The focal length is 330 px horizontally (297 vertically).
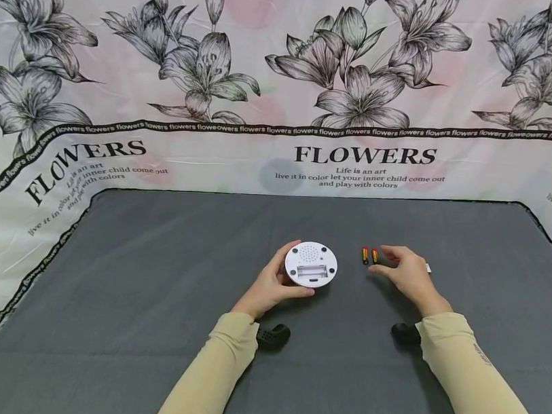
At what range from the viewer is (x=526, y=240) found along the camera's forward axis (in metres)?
0.676

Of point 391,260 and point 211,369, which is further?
point 391,260

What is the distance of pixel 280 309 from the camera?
57.5 cm

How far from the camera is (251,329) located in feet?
1.599

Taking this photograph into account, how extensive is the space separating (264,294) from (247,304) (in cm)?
3.1

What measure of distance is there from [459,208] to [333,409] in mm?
573

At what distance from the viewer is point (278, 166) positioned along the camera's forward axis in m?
0.744

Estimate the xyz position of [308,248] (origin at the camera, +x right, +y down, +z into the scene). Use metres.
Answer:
(0.057, 0.081, 0.571)

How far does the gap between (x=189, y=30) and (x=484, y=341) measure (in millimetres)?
742

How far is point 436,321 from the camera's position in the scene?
0.442 metres

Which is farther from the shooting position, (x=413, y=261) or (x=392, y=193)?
(x=392, y=193)

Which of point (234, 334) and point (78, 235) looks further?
point (78, 235)

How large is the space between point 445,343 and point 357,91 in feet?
1.573

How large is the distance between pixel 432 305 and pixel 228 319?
301 millimetres

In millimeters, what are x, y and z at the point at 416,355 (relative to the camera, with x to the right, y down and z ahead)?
(211, 247, 480)

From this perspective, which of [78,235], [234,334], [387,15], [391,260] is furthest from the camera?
[78,235]

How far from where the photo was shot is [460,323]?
17.05 inches

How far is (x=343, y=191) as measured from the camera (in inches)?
30.73

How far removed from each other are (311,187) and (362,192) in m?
0.124

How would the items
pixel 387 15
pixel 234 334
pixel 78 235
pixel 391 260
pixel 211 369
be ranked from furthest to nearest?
1. pixel 78 235
2. pixel 391 260
3. pixel 387 15
4. pixel 234 334
5. pixel 211 369

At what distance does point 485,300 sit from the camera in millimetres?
565

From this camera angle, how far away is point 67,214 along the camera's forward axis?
2.258 feet

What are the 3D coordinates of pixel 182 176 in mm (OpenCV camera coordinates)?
(-218, -79, 787)
